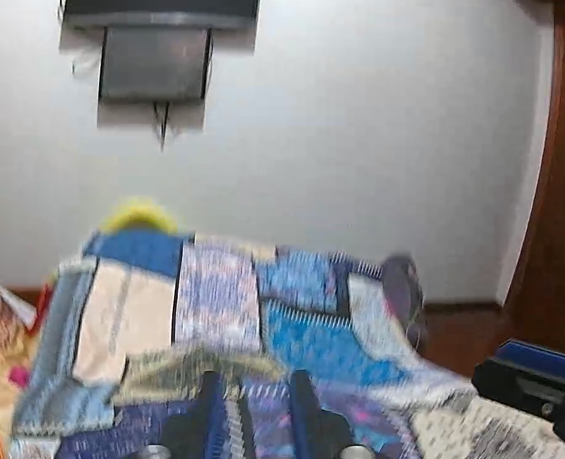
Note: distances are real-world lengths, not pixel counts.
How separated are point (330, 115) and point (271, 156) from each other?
1.031ft

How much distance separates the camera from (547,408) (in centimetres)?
9.9

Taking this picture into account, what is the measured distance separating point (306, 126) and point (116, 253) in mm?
1047

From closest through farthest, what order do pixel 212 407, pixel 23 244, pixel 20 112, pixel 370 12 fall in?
pixel 212 407, pixel 20 112, pixel 23 244, pixel 370 12

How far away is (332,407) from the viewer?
424 millimetres

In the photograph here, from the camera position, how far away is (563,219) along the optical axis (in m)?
1.701

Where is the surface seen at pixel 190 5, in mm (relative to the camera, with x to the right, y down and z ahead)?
(-324, -861, 1229)

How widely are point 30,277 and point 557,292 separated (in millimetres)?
2637

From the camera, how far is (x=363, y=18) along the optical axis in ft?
4.861

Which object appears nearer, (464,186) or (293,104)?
(293,104)

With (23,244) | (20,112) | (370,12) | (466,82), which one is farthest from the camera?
(466,82)

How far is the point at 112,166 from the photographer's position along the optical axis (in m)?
1.394

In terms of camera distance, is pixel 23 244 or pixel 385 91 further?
pixel 385 91

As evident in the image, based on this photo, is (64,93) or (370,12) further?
(370,12)

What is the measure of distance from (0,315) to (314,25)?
153.2 centimetres

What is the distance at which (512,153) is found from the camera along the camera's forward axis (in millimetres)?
1905

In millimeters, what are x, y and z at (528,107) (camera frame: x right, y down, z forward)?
(1468, -786, 1854)

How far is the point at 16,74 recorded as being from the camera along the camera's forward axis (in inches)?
45.66

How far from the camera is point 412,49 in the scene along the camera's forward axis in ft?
5.180

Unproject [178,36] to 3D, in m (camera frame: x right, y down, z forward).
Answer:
(-0.368, -0.729, 1.250)

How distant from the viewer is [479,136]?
1806 millimetres

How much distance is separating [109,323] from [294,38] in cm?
132.0

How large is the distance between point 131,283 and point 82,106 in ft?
3.176
